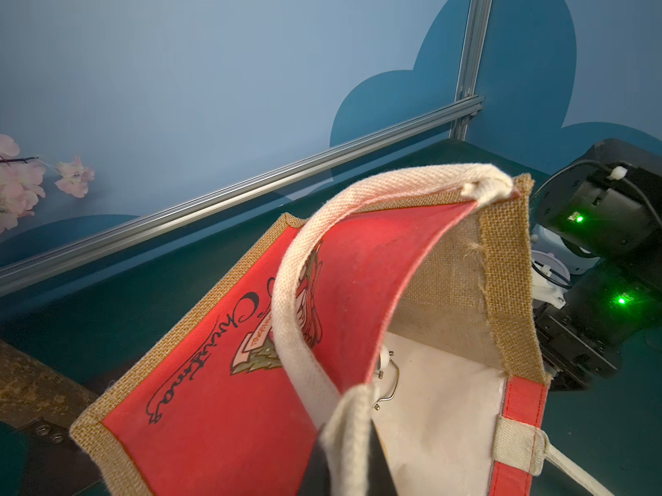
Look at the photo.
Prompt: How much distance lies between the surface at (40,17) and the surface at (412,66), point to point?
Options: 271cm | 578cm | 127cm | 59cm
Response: 59cm

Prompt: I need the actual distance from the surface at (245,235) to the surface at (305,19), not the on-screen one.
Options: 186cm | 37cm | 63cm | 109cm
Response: 37cm

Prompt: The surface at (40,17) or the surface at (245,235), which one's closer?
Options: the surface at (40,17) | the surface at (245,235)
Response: the surface at (40,17)

